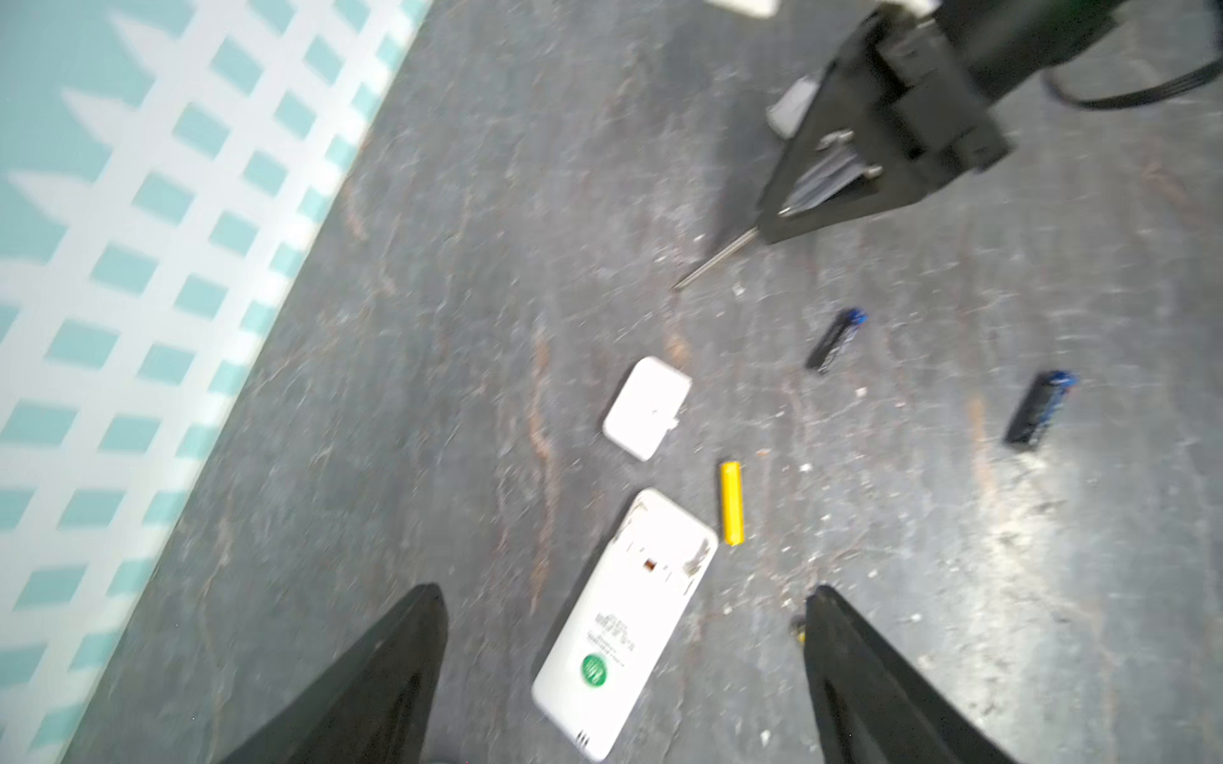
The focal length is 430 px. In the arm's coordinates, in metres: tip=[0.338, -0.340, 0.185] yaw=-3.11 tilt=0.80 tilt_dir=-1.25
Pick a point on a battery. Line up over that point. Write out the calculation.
Battery: at (1051, 386)
Where the gripper would land: (695, 550)
Offset right in the picture: about 0.191 m
Offset up in the picture: about 0.077 m
Picture right, in the arm's axes = (cos(yaw), sin(yaw)) = (cos(-3.11), sin(-3.11)) = (-1.000, -0.032)
Picture up, in the arm's axes = (-sin(yaw), cos(yaw)) = (0.032, -1.000)
Move = offset right * picture right + offset up * picture up = 0.191 * (-1.000, -0.032) + 0.077 * (0.032, -1.000) = (-0.189, -0.083) m
Goal = tip + move = (0.338, -0.340) + (-0.189, -0.083) = (0.149, -0.423) m
Distance to move = sqrt((-0.189)^2 + (-0.083)^2) = 0.206 m
Lined up to begin with (within 0.02 m)? 0.206 >= 0.02, so no
